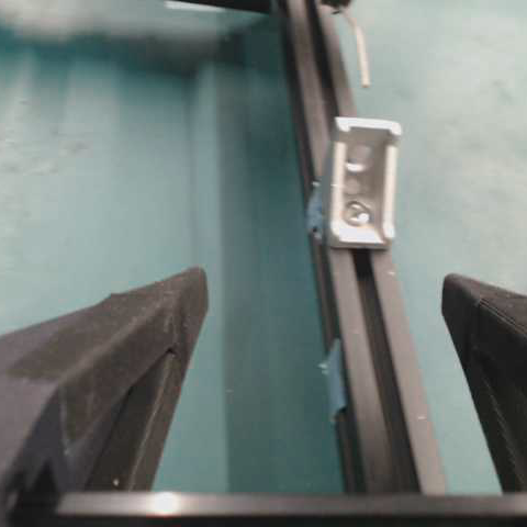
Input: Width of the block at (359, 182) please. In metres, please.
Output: 0.020 metres
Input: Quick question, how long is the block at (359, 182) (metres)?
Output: 0.038 metres
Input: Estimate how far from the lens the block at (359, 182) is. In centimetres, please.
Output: 21.8 centimetres
